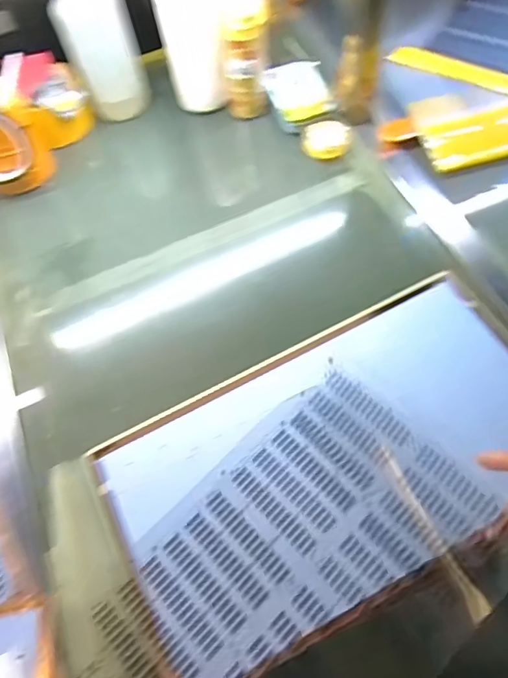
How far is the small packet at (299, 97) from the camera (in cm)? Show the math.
Endpoints: (270, 67), (298, 133)
Actual size ≈ 9.2 cm
Apparent size = √((298 − 270)² + (133 − 67)²) = 72 px
Focal length ≈ 500 px
Distance from the camera = focal length × actual size ÷ apparent size = 500 × 9.2 ÷ 72 = 63.9 cm
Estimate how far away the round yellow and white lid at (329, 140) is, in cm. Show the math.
Endpoints: (300, 139), (352, 139)
Actual size ≈ 6.4 cm
Apparent size = 352 − 300 = 52 px
Distance from the camera = focal length × actual size ÷ apparent size = 500 × 6.4 ÷ 52 = 61.5 cm
